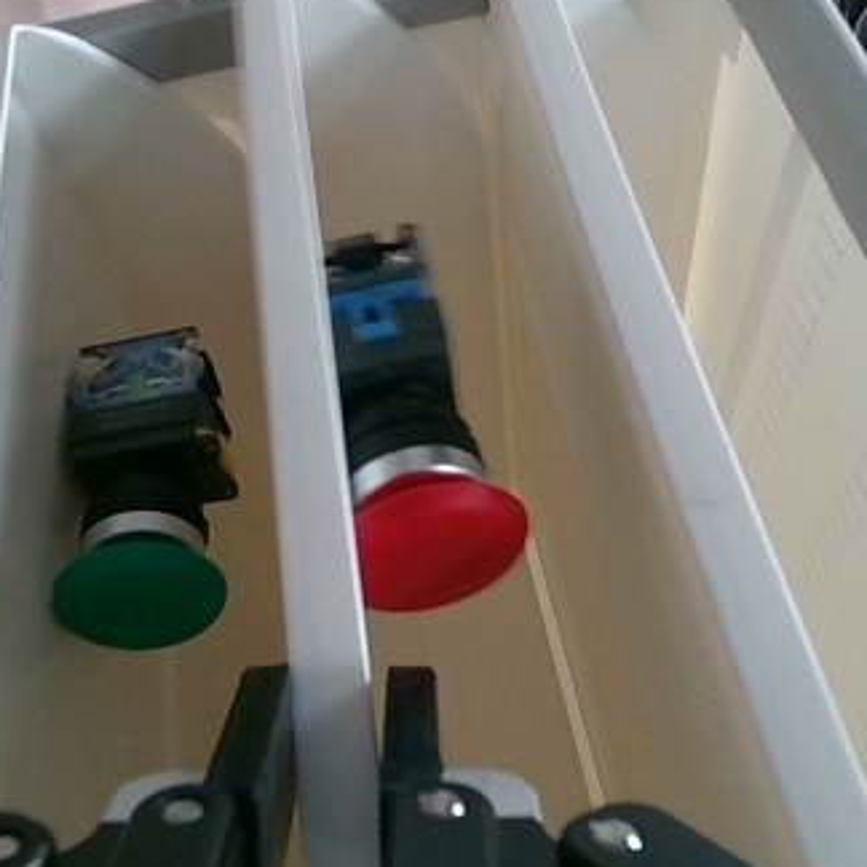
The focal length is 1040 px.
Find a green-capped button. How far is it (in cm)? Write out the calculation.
Pixel: (143, 592)
Edges: (54, 591), (226, 591)
Span in the image = 226 - 54 = 172 px
Real span ≈ 3.8 cm
Depth = focal length * real span / span in the image = 1040 * 3.8 / 172 = 23.0 cm
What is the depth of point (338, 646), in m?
0.158
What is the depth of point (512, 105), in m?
0.259
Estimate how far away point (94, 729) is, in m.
0.240
